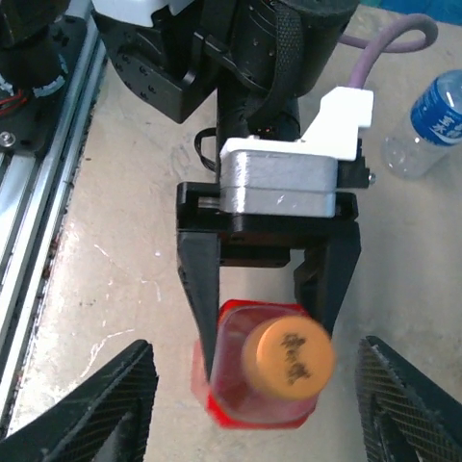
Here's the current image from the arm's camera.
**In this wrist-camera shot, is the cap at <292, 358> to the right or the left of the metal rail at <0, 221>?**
right

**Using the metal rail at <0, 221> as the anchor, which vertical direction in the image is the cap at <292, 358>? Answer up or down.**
down

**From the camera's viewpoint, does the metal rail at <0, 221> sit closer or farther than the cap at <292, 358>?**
farther

